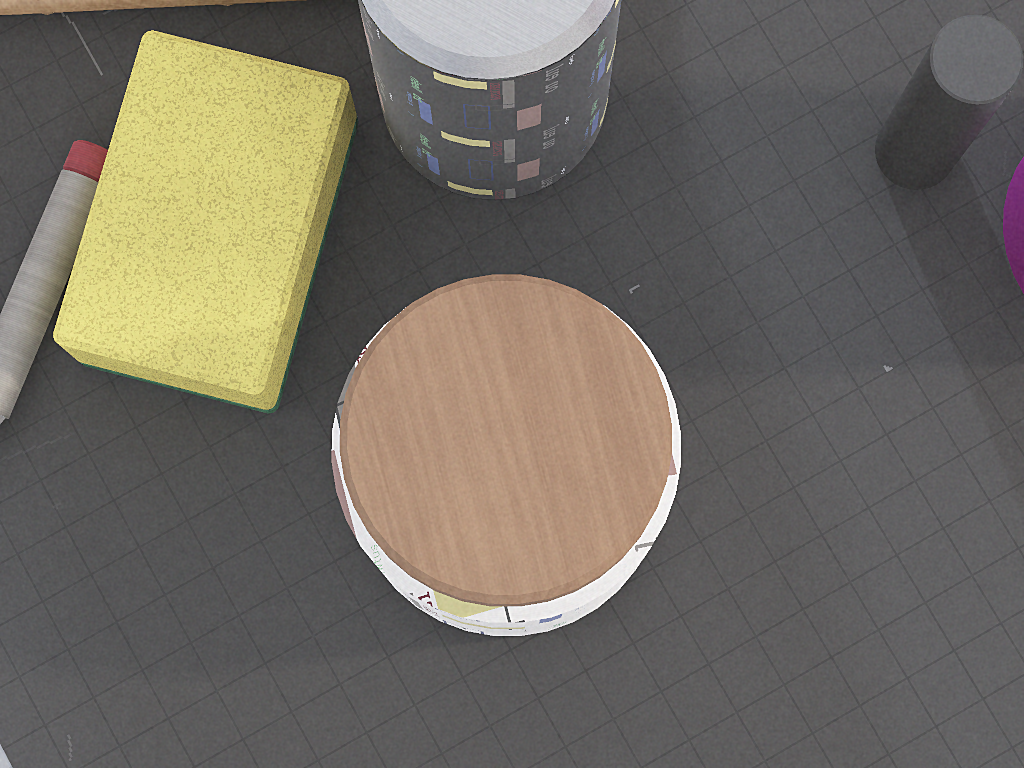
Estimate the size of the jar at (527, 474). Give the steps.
Physical size ~ 8.7 cm
Edge pixels: (396, 316), (620, 587)
Apparent size = sqrt((620 - 396)**2 + (587 - 316)**2) = 352 px
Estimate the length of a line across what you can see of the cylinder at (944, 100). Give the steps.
Physical size ~ 2.3 cm
Edge pixels: (912, 76), (981, 128)
Apparent size = sqrt((981 - 912)**2 + (128 - 76)**2) = 86 px
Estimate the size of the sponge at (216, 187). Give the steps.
Physical size ~ 9.5 cm
Edge pixels: (161, 385), (254, 56)
Apparent size = sqrt((254 - 161)**2 + (385 - 56)**2) = 342 px
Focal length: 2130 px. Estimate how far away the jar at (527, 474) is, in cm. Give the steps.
Depth = focal length * physical size / apparent size = 2130 * 8.7 / 352 = 52.6 cm
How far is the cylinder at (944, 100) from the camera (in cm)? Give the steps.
Depth = focal length * physical size / apparent size = 2130 * 2.3 / 86 = 57.0 cm
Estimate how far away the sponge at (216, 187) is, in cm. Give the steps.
Depth = focal length * physical size / apparent size = 2130 * 9.5 / 342 = 59.2 cm
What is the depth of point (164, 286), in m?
0.575
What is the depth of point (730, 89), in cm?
62.2
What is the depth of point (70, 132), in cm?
62.1
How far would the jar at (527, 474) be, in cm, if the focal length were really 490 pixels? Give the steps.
Depth = focal length * physical size / apparent size = 490 * 8.7 / 352 = 12.1 cm
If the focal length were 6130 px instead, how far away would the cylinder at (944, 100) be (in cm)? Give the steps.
Depth = focal length * physical size / apparent size = 6130 * 2.3 / 86 = 163.9 cm
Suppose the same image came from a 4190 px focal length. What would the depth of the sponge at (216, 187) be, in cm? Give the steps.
Depth = focal length * physical size / apparent size = 4190 * 9.5 / 342 = 116.4 cm
